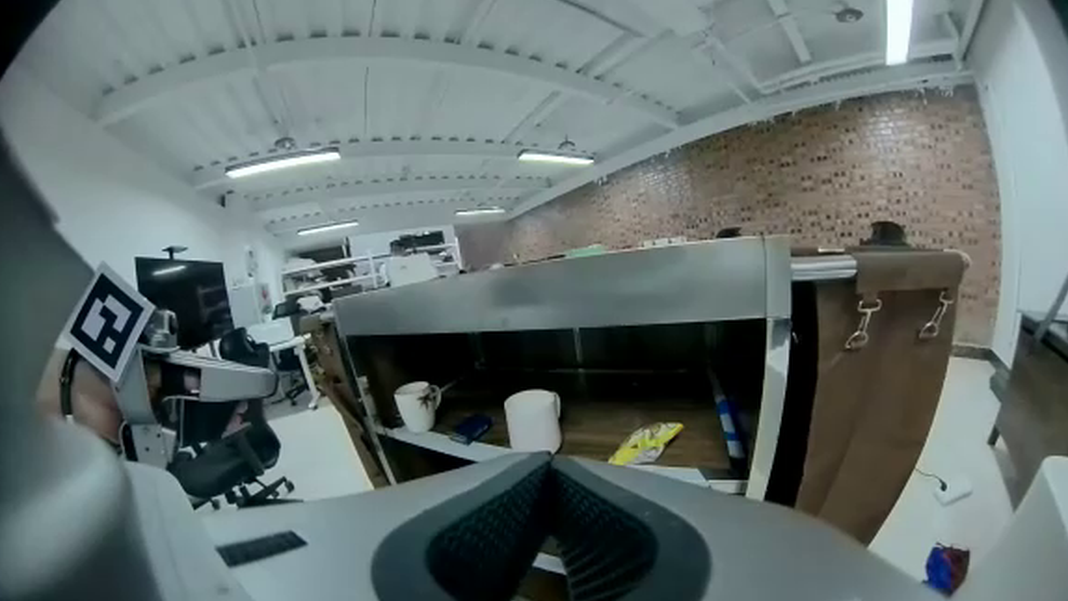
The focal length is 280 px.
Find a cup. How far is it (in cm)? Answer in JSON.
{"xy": [533, 410], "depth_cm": 42.1}
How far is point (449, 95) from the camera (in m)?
2.193
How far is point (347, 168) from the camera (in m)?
3.019
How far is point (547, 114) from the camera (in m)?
2.861
